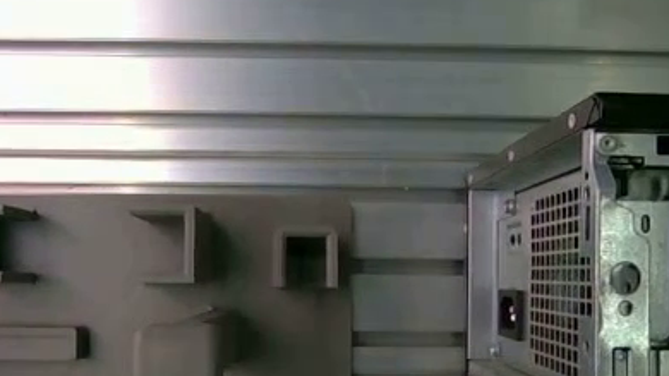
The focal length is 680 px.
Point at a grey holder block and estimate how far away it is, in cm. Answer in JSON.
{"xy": [304, 249], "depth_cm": 35.6}
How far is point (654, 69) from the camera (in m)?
0.380
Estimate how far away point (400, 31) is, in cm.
37.8
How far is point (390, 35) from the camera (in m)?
0.378
